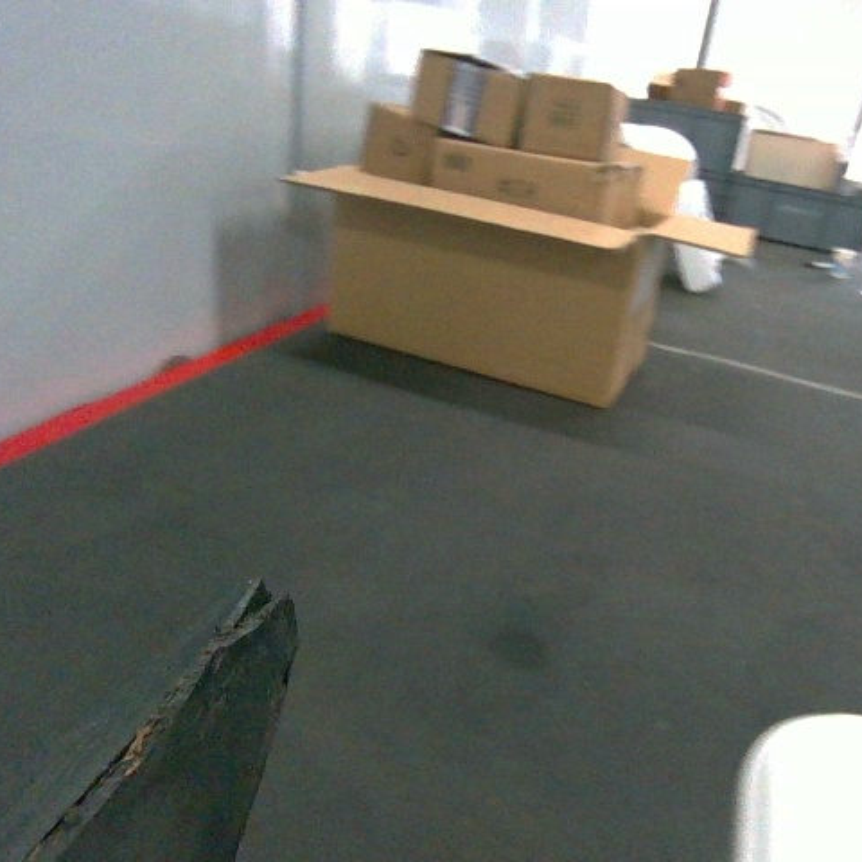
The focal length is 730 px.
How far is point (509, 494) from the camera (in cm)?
77.7
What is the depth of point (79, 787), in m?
0.06
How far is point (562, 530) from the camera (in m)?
0.73
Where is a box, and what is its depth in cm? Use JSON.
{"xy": [571, 121], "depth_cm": 97.5}
